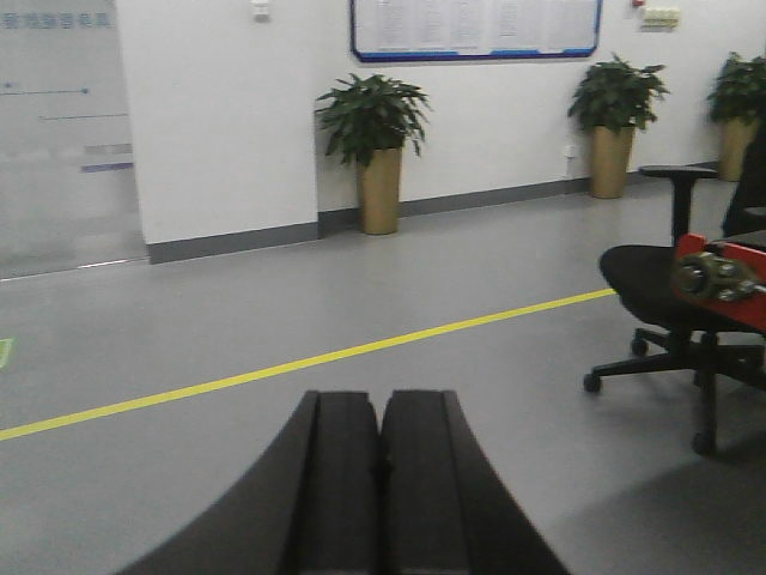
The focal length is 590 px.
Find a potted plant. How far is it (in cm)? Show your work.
Pixel: (371, 116)
Opposite edges: (359, 200), (377, 74)
Size in the image = sqrt((377 - 359)**2 + (200 - 74)**2) = 127 px
True size ~ 71.2 cm
Distance = focal length * true size / size in the image = 590 * 71.2 / 127 = 330.8 cm
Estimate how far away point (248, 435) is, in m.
1.66
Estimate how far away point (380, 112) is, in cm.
357.1
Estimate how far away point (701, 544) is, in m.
1.42
